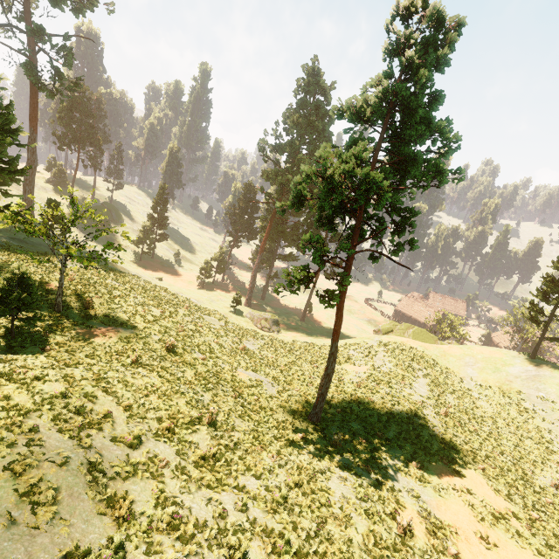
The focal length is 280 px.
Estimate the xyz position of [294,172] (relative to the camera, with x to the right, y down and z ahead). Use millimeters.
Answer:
(2661, -18626, 48656)

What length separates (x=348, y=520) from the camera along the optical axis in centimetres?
1016

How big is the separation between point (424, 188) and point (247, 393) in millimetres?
15770

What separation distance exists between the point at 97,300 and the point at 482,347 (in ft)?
145

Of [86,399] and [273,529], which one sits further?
[86,399]

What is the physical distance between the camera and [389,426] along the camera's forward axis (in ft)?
60.8

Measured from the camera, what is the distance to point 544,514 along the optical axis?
14461mm

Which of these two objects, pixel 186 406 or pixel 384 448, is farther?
pixel 384 448

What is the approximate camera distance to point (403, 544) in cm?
998

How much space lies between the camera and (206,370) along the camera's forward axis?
17734 mm

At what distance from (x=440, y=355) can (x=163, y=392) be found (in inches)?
1346

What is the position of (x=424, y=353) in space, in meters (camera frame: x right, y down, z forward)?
(18.00, 9.13, 34.59)

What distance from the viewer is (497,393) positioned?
29625mm

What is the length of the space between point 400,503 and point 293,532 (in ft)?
19.2

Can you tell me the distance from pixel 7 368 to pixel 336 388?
21.4 meters

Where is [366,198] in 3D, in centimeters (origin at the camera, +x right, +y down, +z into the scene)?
(460, -427, 1479)

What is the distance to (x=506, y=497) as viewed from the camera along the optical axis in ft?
48.1

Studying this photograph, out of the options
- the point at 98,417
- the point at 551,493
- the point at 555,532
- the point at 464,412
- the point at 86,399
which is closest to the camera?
the point at 98,417

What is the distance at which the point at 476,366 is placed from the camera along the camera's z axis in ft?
110

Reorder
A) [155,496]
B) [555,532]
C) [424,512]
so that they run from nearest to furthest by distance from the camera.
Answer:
1. [155,496]
2. [424,512]
3. [555,532]

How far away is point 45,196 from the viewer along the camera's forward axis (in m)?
58.3

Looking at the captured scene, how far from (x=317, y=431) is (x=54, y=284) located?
21.2m
